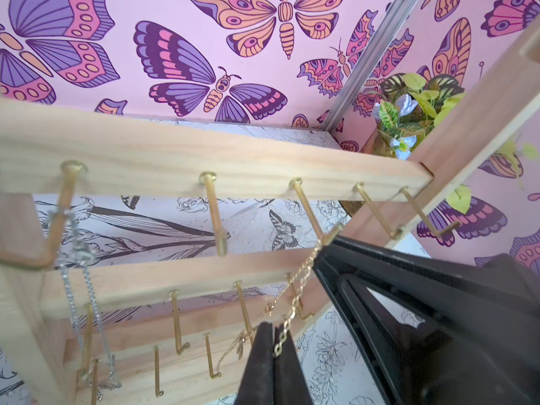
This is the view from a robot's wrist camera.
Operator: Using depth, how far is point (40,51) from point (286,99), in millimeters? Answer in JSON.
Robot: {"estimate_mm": 489}
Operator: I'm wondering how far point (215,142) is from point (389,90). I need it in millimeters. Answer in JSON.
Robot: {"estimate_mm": 607}
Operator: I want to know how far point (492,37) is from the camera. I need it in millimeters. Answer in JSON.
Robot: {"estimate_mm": 473}
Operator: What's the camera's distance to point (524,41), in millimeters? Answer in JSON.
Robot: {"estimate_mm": 115}
